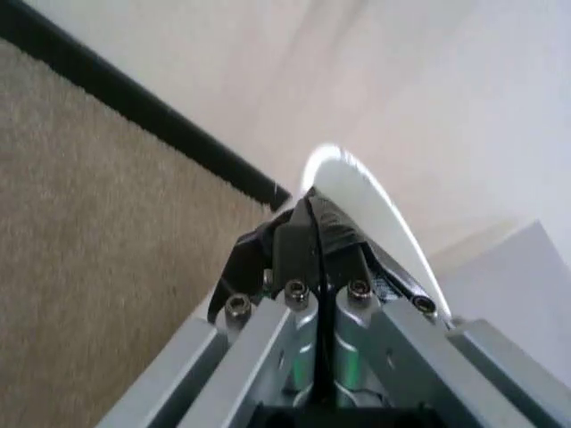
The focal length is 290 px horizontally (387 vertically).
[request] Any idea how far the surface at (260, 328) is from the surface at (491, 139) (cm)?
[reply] 71.5 centimetres
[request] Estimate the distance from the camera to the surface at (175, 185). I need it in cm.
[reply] 47.7 centimetres
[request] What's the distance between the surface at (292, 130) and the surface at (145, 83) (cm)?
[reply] 24.6 centimetres
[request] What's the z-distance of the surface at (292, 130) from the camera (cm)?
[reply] 53.0 centimetres
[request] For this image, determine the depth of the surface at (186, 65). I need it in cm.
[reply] 42.5 centimetres
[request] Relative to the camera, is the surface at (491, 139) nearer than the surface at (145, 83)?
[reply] No
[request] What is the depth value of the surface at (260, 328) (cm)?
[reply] 7.5 centimetres
